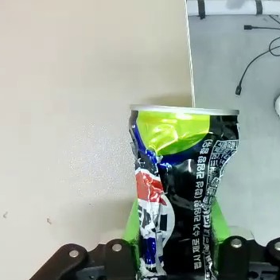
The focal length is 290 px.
How far is the dark crushed can located at column 175, row 197 from me, looking through this camera?
11.0 cm

How far from the camera would you say the spot at pixel column 1, row 155 is?
17.7 cm

Which one is closer up, the spot at pixel column 215, row 95 or the spot at pixel column 154, row 142?
the spot at pixel column 154, row 142

distance camera the spot at pixel column 51, row 205
17.8 cm

Say how far the dark crushed can located at column 175, row 197 is from the spot at pixel column 273, row 154.
100.5 cm

What's the camera depth reading for the spot at pixel column 250, row 142?
99.6 cm

